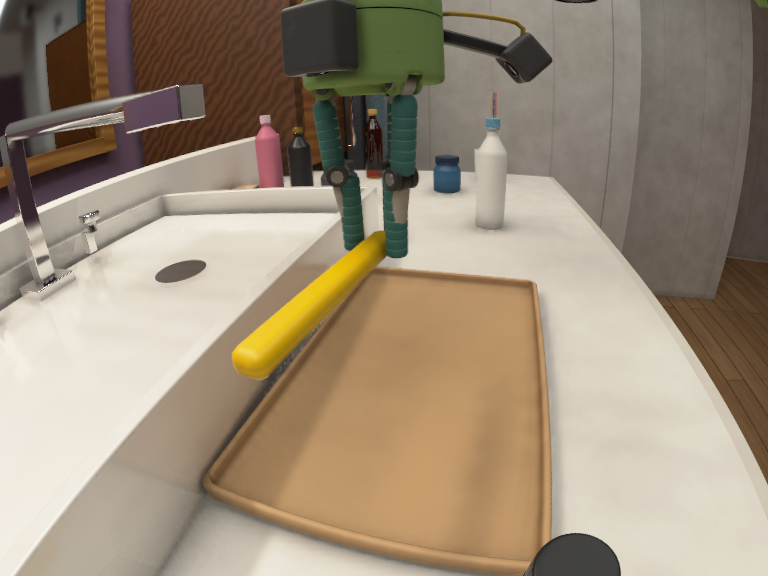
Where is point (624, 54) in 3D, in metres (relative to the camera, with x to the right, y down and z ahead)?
(1.138, -1.105, 1.400)

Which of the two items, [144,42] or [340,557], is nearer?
[340,557]

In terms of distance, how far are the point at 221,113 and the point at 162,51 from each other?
395 millimetres

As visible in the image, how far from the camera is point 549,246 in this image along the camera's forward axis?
0.616 meters

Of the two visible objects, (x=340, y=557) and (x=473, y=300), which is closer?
(x=340, y=557)

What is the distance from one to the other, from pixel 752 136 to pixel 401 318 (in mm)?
4075

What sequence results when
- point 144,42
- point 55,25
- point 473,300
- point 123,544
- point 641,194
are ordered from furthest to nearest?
point 641,194 → point 144,42 → point 55,25 → point 473,300 → point 123,544

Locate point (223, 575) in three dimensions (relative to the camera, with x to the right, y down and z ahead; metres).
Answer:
(-0.094, 0.168, 0.175)

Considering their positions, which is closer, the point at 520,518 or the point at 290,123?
the point at 520,518

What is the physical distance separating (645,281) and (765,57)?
2672 millimetres

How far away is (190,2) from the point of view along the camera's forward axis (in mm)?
1048

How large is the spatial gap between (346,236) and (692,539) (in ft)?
1.013

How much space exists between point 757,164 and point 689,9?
200.6cm

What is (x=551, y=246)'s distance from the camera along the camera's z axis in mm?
616

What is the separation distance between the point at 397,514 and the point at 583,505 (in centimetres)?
12.2

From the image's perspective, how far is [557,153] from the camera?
5.608ft

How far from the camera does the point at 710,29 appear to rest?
1.411 metres

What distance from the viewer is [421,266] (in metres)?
0.558

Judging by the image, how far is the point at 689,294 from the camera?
217.9 centimetres

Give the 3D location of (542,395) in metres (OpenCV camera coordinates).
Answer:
(0.124, 0.084, 0.286)

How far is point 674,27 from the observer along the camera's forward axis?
4.898 ft

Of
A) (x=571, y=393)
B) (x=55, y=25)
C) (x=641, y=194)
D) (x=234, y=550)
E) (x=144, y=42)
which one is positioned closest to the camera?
(x=234, y=550)

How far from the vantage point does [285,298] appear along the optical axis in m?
0.344
